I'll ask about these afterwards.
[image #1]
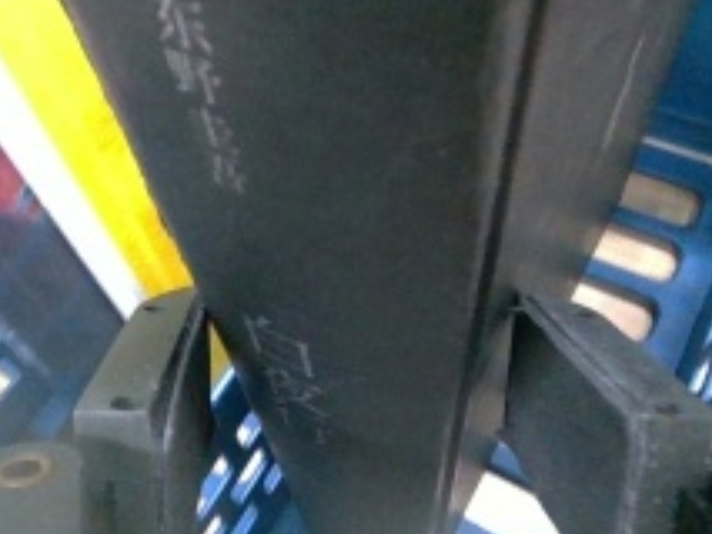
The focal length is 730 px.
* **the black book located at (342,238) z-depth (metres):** 0.061
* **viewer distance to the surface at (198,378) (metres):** 0.087
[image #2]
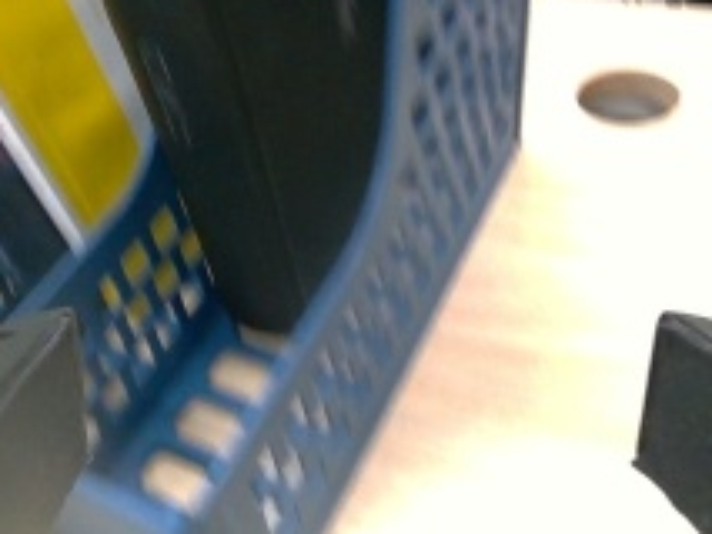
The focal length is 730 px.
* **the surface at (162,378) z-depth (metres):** 0.280
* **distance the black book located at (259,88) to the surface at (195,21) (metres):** 0.028
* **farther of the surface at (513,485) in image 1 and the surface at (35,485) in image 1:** surface at (513,485) in image 1
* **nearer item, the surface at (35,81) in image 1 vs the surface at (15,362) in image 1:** surface at (35,81) in image 1
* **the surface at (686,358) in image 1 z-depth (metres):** 0.209
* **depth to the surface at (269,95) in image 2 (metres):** 0.219
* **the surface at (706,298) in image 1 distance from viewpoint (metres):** 0.225
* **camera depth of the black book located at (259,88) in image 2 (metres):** 0.215
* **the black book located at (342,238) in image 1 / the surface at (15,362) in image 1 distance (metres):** 0.169
